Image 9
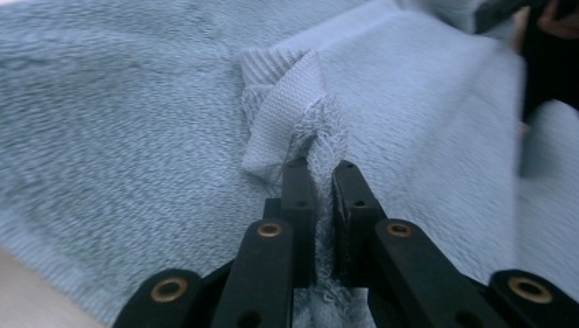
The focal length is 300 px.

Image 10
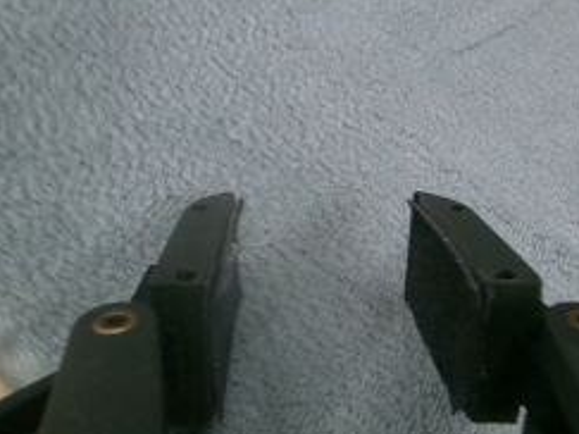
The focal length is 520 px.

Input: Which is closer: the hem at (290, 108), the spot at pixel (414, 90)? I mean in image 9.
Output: hem at (290, 108)
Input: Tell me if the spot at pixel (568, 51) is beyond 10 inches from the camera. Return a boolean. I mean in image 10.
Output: False
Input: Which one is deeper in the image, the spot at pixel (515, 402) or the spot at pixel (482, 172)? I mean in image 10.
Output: spot at pixel (482, 172)
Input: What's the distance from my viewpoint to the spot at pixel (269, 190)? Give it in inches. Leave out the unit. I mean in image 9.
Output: 4.8
